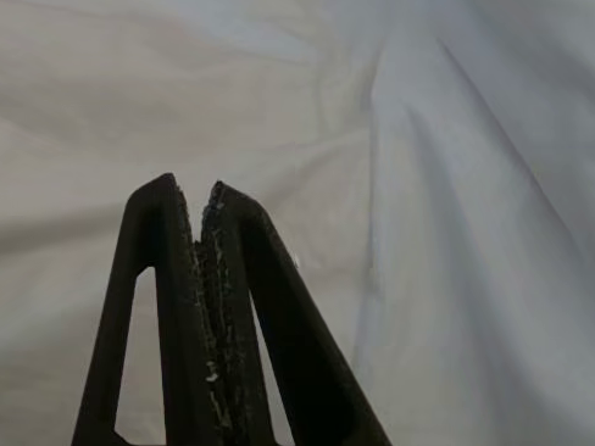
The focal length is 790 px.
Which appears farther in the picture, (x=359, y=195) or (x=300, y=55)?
(x=300, y=55)

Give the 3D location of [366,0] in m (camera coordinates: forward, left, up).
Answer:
(0.417, -0.032, 0.113)

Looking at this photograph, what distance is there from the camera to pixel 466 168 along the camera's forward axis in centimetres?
32.9

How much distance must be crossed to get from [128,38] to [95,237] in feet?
0.325

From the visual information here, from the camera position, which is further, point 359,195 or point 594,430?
point 359,195

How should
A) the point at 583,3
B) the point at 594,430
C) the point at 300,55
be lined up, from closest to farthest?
the point at 594,430, the point at 583,3, the point at 300,55

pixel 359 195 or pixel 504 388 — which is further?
pixel 359 195

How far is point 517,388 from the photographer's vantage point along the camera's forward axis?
27.9 cm

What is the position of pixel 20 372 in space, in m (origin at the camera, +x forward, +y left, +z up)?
(0.290, 0.107, -0.058)

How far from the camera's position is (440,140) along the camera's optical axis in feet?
1.095

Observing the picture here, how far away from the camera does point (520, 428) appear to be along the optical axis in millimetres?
275

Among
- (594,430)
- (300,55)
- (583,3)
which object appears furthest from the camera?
(300,55)

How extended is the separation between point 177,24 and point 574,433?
23.3cm

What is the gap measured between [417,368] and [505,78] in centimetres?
11.9

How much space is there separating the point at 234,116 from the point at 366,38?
0.091m

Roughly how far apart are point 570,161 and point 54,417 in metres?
0.210

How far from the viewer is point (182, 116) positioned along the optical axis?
1.049ft

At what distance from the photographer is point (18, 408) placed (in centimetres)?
29.1

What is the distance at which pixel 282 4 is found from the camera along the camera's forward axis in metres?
0.404

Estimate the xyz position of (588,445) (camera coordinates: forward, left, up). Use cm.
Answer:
(27.2, -9.1, -7.1)

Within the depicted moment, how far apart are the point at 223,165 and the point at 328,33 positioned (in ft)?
0.351

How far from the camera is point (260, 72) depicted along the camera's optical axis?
0.355m

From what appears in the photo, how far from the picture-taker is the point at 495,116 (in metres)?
0.338
